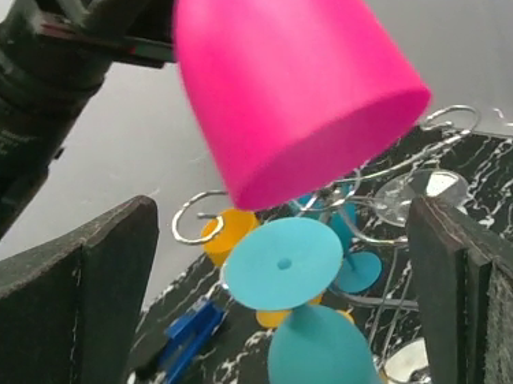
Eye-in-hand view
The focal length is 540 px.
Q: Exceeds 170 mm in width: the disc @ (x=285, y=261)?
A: No
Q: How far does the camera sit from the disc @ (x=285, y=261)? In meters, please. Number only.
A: 0.339
